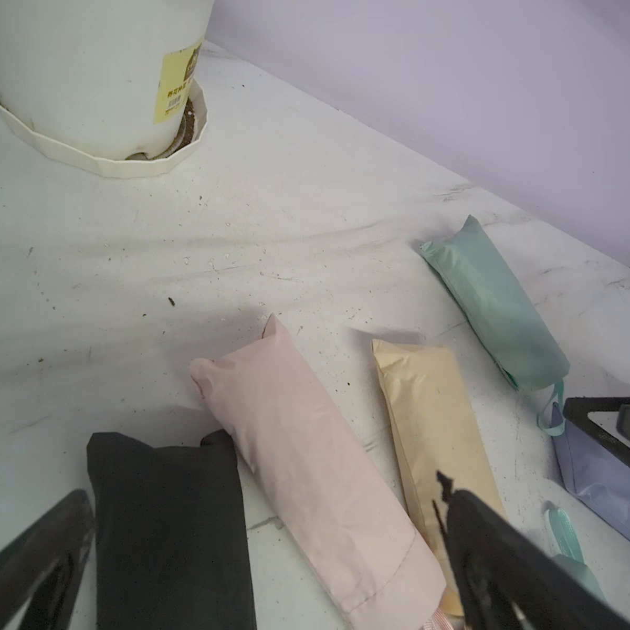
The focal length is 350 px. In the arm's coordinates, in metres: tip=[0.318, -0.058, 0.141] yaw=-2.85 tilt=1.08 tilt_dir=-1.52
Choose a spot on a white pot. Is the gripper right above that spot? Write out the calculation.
White pot: pixel (89, 64)
Spot straight below the gripper: (194, 526)
Error right in the picture ≈ -0.097 m
Error up in the picture ≈ 0.205 m
Picture right, in the arm's axes = (cos(yaw), sin(yaw)) = (cos(-2.85), sin(-2.85)) = (-0.958, -0.287)
Picture up, in the arm's axes = (-sin(yaw), cos(yaw)) = (0.287, -0.958)
Move = error right · picture right + error up · picture up = -0.097 · (-0.958, -0.287) + 0.205 · (0.287, -0.958) = (0.152, -0.169) m
New position = tip + move = (0.318, -0.058) + (0.152, -0.169) = (0.470, -0.227) m
Distance to move = √(0.152² + (-0.169)²) = 0.227 m
Lined up (within 0.02 m)? 0.227 ≥ 0.02, so no
